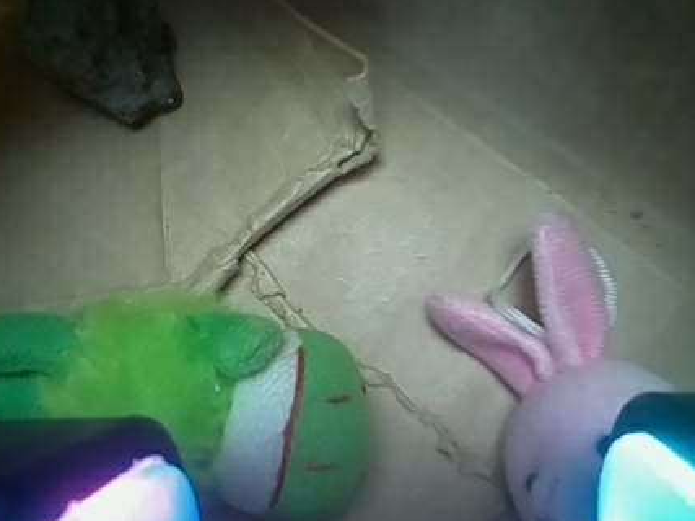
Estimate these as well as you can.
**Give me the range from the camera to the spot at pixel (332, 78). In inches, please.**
Roughly 5.2 inches from the viewpoint.

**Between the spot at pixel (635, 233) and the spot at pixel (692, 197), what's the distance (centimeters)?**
The distance is about 1.5 centimeters.

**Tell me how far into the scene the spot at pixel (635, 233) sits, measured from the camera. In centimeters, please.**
12.6 centimeters, roughly.

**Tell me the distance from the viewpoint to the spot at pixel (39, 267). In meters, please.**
Around 0.134 meters.

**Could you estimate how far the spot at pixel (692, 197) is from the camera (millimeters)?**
I'd estimate 121 millimeters.

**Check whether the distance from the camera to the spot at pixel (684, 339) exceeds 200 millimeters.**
Nope.

